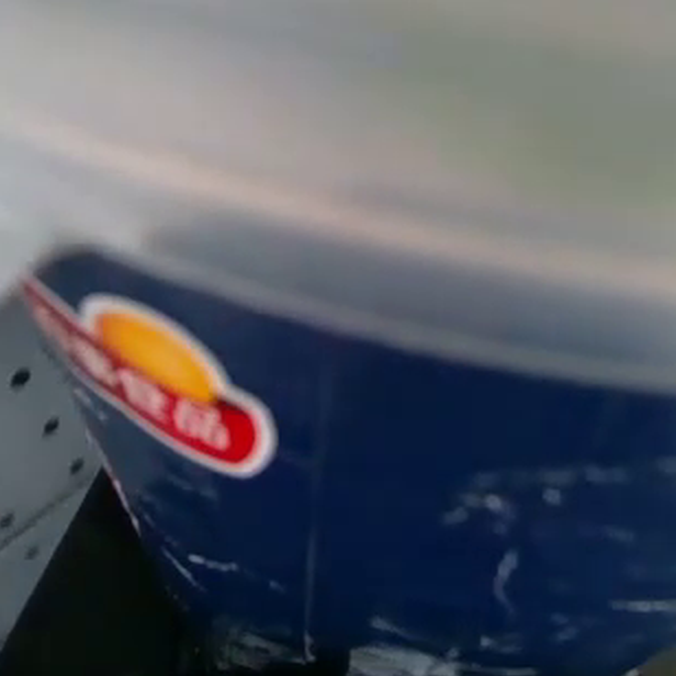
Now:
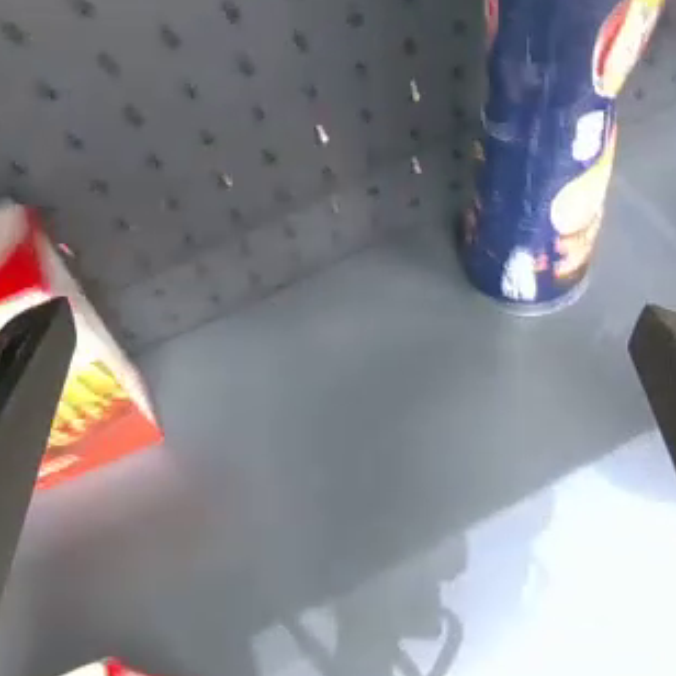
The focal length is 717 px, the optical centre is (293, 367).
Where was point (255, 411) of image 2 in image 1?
out of view
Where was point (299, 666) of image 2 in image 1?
out of view
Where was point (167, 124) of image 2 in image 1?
out of view
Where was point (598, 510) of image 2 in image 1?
out of view
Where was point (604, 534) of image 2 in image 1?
out of view
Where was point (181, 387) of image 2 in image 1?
out of view
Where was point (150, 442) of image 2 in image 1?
out of view
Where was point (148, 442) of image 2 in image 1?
out of view
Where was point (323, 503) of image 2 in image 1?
out of view
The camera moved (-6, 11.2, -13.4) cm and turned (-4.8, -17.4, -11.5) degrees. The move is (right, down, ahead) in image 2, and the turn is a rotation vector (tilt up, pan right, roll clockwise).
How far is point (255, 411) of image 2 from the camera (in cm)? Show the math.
Match in image 1: out of view, so can't triangulate
Depth ~ 35.4 cm
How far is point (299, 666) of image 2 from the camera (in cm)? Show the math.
Match in image 1: out of view, so can't triangulate
Depth ~ 29.1 cm
